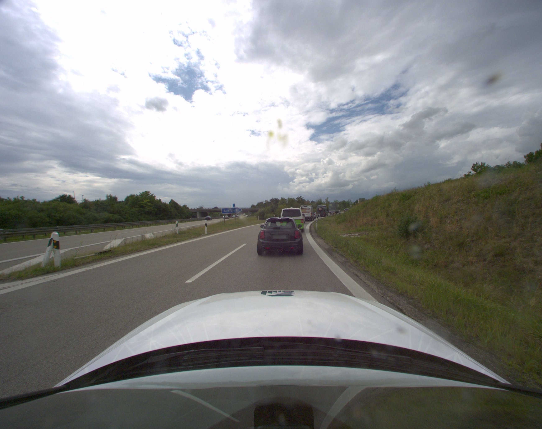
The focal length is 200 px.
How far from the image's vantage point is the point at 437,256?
6896 millimetres

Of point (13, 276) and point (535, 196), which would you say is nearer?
point (13, 276)

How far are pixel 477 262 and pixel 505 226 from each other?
182 centimetres

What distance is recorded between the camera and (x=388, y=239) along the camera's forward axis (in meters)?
9.98

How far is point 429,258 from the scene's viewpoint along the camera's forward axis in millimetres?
6933

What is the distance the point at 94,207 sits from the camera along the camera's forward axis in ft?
172

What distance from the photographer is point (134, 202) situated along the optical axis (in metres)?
72.6

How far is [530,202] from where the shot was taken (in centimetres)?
663

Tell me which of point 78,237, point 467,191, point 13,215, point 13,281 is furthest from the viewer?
point 13,215

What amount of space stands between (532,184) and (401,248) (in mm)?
4771

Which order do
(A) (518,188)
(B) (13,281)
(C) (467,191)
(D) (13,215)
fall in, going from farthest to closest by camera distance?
(D) (13,215)
(C) (467,191)
(A) (518,188)
(B) (13,281)

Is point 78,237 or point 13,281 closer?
point 13,281

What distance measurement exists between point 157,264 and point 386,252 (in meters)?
8.81

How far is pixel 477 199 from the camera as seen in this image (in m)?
8.74

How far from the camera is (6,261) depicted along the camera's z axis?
24.5ft

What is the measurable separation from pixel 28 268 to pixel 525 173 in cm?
1735

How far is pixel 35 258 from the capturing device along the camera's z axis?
7916 millimetres

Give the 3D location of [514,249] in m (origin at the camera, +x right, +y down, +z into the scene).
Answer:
(6.52, 0.98, 5.52)

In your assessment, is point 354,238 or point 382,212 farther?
point 382,212

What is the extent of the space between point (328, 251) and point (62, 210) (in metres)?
57.3

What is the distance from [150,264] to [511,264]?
10.2m

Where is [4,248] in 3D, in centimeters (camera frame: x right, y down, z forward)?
(-1497, 194, 1122)

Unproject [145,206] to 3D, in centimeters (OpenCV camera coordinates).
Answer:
(-4740, -247, 7423)
